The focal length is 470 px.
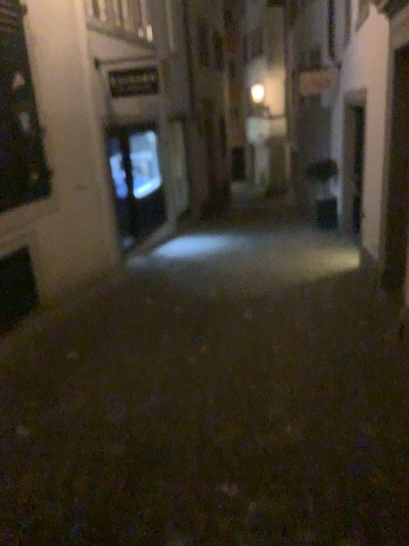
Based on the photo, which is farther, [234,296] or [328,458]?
[234,296]

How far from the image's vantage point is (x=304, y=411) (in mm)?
2877

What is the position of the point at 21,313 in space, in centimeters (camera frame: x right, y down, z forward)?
(-172, 44, 441)

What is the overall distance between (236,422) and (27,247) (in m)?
2.81

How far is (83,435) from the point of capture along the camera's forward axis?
2758mm

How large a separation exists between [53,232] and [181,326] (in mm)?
1758

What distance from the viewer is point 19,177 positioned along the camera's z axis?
434cm

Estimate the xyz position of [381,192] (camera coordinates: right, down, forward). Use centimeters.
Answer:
(175, -74, 462)

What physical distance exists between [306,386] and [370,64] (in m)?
3.14

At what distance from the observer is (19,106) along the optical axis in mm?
4375

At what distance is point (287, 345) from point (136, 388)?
1.34m

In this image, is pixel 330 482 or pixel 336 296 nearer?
pixel 330 482

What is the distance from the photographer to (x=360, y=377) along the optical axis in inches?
128

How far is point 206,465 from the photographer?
2400mm

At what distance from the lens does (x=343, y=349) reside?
3.76 m

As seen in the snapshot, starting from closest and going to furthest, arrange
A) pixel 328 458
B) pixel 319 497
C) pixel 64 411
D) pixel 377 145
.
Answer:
pixel 319 497
pixel 328 458
pixel 64 411
pixel 377 145

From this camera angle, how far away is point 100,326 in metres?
4.43

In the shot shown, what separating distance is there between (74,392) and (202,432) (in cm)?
106

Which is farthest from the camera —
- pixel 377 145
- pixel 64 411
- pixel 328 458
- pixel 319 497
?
pixel 377 145

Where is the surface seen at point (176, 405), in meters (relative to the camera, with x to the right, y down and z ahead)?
(-0.18, 0.91, 3.08)

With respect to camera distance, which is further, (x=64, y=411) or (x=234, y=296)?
(x=234, y=296)

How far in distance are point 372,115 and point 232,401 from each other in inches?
123

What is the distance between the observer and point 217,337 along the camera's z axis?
13.7 ft
